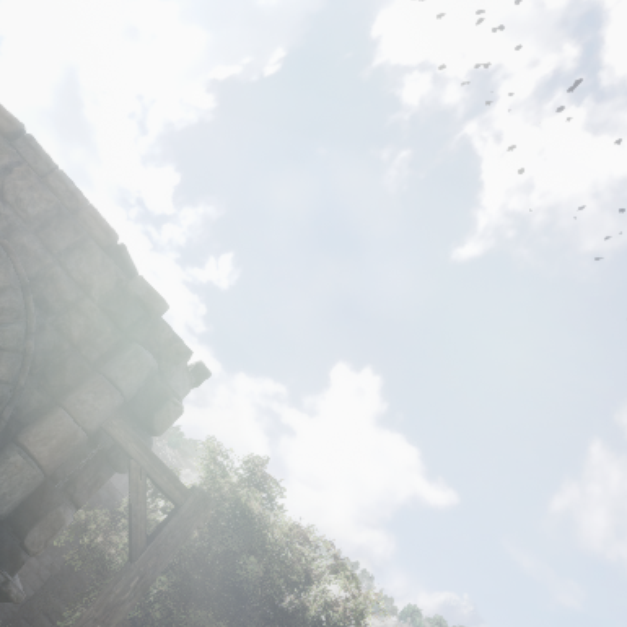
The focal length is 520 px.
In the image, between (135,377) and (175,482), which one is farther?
(135,377)

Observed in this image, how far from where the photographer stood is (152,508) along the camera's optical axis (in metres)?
17.9

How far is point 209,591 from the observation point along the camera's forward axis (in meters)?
16.0

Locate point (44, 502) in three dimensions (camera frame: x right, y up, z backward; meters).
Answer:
(-3.43, -2.29, -7.24)

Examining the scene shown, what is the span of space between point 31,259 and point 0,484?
2942mm

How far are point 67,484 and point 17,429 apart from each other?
978mm

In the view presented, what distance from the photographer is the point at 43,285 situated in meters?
7.64

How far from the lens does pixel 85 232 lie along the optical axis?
807 cm

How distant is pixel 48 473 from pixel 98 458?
66cm

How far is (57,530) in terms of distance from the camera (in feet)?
23.6

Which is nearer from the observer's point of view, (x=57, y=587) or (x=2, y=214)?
(x=2, y=214)

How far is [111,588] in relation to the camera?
5694 millimetres

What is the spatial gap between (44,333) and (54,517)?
2.36 meters

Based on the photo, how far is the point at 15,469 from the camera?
6.84 meters

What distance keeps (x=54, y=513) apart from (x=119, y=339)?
7.60 feet

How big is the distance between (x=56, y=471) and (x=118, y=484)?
169 feet

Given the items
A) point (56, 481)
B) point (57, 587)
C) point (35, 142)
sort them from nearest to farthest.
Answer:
point (56, 481) → point (35, 142) → point (57, 587)

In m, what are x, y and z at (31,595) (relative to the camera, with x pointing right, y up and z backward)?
(-10.23, -9.84, -21.17)

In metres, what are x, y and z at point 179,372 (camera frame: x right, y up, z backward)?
(-2.13, -0.82, -8.58)

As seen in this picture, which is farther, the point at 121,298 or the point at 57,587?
the point at 57,587

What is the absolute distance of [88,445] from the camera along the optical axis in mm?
7606

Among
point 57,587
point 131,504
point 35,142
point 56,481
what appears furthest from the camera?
point 57,587

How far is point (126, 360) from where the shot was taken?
7787mm
